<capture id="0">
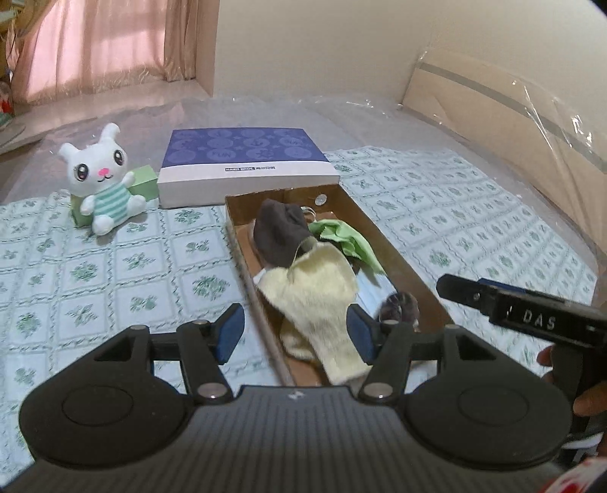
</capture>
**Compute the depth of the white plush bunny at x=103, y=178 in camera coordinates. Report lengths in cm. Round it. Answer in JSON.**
{"answer_cm": 38}

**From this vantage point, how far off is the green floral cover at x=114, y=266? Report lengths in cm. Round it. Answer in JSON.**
{"answer_cm": 38}

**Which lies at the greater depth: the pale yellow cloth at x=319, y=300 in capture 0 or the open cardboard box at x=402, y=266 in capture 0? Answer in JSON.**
{"answer": "open cardboard box"}

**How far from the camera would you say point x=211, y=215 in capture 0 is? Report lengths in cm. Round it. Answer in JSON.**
{"answer_cm": 50}

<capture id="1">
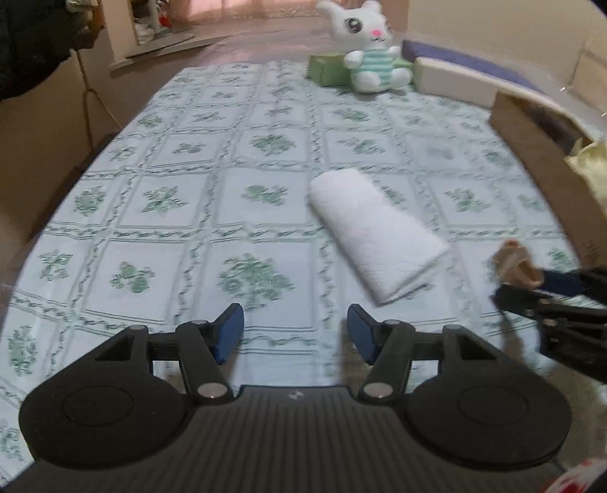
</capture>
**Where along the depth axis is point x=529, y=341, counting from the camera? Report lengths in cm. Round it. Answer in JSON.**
{"answer_cm": 15}

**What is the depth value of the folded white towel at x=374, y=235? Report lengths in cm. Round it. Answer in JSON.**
{"answer_cm": 19}

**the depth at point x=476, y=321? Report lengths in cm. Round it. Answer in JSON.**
{"answer_cm": 16}

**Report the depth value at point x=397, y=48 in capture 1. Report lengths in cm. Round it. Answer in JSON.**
{"answer_cm": 39}

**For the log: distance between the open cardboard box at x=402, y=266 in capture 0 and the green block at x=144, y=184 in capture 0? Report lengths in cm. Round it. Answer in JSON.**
{"answer_cm": 48}

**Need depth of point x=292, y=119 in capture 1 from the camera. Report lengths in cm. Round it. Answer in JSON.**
{"answer_cm": 34}

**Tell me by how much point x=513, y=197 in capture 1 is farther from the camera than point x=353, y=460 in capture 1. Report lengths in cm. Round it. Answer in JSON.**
{"answer_cm": 21}

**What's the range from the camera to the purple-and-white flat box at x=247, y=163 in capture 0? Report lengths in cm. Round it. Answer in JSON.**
{"answer_cm": 55}

